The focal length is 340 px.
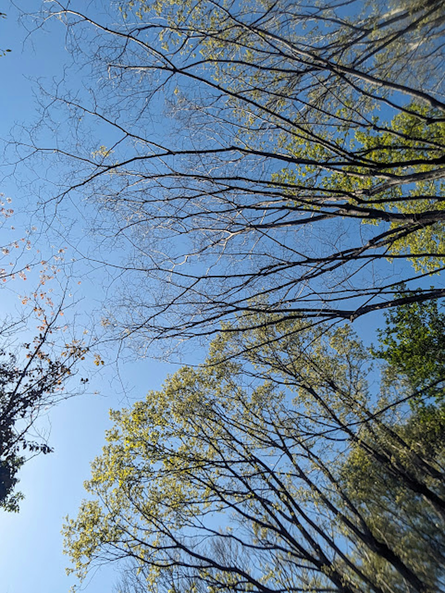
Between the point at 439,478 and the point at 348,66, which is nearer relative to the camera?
the point at 348,66

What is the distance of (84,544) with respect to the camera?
9.27 m

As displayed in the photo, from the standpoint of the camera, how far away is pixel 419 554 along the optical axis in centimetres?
949

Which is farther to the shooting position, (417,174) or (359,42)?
(359,42)

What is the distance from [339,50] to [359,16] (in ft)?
1.57

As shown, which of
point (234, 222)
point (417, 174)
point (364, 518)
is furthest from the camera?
point (364, 518)

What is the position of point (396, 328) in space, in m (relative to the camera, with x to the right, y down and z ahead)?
(4.77, 0.87, 9.26)

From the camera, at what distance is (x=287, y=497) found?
9641mm

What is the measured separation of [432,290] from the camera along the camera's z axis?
3934mm

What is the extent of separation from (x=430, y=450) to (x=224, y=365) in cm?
756

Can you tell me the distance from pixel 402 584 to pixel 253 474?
14.6 feet

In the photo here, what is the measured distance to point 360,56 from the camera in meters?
4.84

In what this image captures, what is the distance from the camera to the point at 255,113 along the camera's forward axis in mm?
4379

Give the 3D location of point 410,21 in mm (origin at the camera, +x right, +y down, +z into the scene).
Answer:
(2461, -3591, 4406)

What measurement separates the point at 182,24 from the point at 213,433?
985 cm

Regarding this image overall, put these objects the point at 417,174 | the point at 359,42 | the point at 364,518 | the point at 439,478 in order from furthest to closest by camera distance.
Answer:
the point at 364,518
the point at 439,478
the point at 359,42
the point at 417,174

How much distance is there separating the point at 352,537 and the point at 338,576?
95cm

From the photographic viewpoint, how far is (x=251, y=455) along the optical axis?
9.82m

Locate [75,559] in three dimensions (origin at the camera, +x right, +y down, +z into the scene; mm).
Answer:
(-3964, 7114, 9117)

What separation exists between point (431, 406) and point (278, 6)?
10.2 meters

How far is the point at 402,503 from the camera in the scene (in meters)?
11.4

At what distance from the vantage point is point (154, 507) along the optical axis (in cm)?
959

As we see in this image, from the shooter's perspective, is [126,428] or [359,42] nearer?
[359,42]
